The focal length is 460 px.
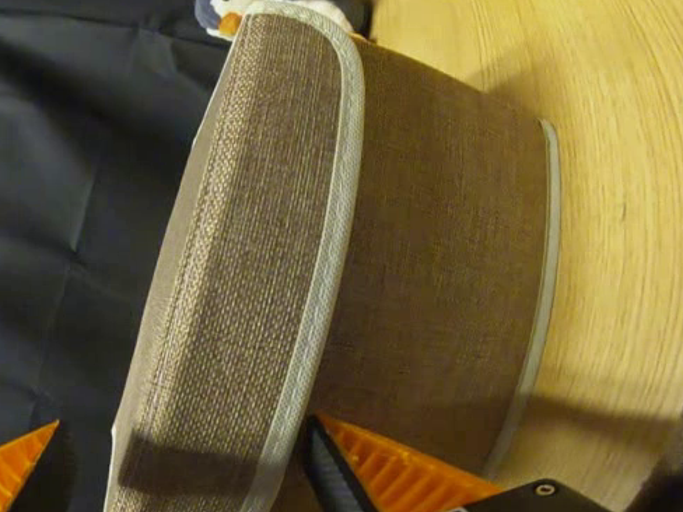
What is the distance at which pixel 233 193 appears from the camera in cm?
12.0

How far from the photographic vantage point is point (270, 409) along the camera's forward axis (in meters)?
0.122

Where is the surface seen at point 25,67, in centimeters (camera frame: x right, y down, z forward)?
(-71.3, -52.8, 81.2)

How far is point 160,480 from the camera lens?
0.108m

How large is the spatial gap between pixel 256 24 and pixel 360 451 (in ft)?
0.505

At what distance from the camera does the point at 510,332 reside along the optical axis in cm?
20.4

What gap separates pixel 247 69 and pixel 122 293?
2.652 ft

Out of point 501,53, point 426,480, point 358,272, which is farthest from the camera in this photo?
point 501,53

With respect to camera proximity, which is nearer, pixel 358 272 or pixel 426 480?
pixel 426 480

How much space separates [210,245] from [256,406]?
5.3 cm

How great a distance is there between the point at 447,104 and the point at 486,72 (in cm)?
15.1

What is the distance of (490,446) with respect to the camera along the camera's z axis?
201 millimetres

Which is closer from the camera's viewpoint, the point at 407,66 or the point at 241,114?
the point at 241,114

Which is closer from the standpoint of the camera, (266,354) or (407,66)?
(266,354)

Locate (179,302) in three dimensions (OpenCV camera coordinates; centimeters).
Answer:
(-4.2, 1.5, 11.5)

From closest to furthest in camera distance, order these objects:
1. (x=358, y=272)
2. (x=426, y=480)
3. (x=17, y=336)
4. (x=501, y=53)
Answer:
(x=426, y=480), (x=358, y=272), (x=501, y=53), (x=17, y=336)

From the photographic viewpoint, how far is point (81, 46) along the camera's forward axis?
0.834 meters

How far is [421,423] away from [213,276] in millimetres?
117

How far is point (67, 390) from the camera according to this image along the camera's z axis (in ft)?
2.399

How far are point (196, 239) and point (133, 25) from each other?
1077 mm

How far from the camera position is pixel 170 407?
0.110m

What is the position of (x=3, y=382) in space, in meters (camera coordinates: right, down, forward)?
(-0.627, 0.302, 0.680)

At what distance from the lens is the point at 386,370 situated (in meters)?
0.168
